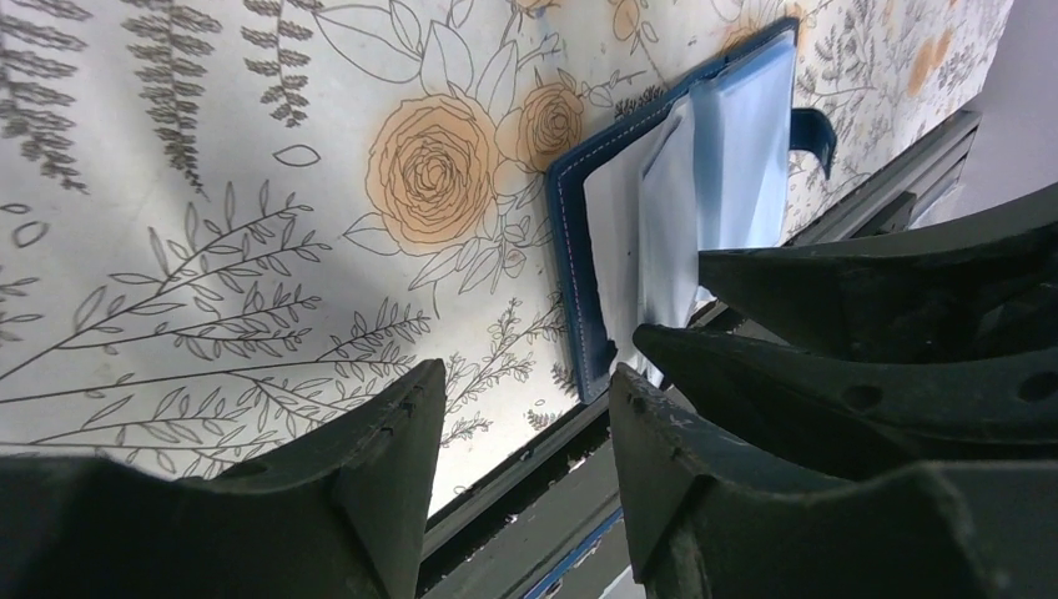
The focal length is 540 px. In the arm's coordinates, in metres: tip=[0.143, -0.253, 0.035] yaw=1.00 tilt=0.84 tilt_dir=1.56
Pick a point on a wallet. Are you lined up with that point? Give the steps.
Wallet: pixel (666, 190)
Where the gripper would land if lowered straight down: (466, 338)
Offset right in the picture ≈ 0.080 m
Offset up in the picture ≈ 0.035 m
Picture right, in the arm's axes = (cos(yaw), sin(yaw)) = (cos(1.00), sin(1.00)) = (0.540, 0.841)
Picture up, in the arm's axes = (-sin(yaw), cos(yaw)) = (-0.841, 0.540)
Move = offset right × picture right + offset up × picture up = 0.080 × (0.540, 0.841) + 0.035 × (-0.841, 0.540) = (0.014, 0.086) m
Target = tip + move = (0.143, -0.253) + (0.014, 0.086) = (0.157, -0.167) m
Distance to move = √(0.014² + 0.086²) = 0.087 m
Lined up (within 0.02 m)? 0.087 ≥ 0.02, so no
